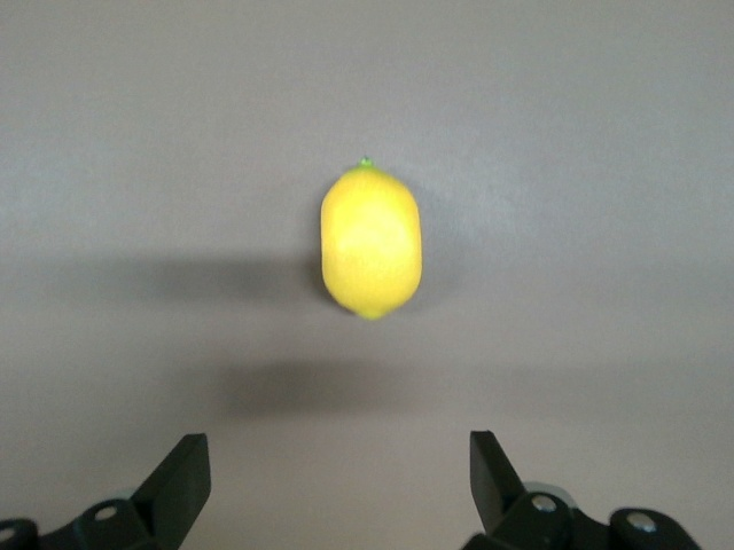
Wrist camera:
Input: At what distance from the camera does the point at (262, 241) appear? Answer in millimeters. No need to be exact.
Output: 277 mm
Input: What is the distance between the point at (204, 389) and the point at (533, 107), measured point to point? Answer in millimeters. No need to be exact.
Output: 274 mm
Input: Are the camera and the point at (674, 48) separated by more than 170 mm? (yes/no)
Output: yes
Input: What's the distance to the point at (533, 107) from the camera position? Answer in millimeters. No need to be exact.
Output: 273 mm
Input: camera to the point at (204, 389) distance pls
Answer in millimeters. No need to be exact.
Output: 285 mm
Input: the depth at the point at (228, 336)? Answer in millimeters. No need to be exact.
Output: 282 mm
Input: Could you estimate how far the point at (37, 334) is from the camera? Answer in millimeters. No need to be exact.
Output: 279 mm
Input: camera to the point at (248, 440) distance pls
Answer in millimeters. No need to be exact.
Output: 288 mm
